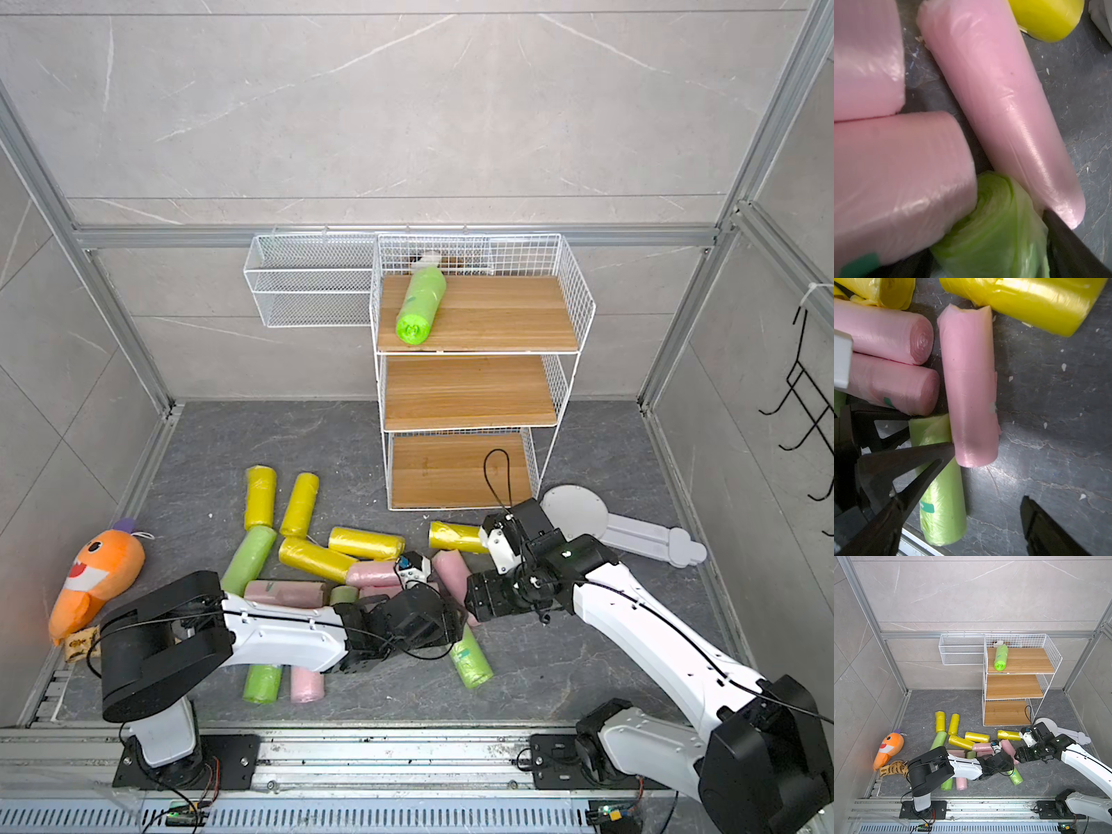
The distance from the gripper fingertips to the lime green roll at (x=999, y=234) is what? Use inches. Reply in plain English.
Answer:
The gap is 1.3 in.
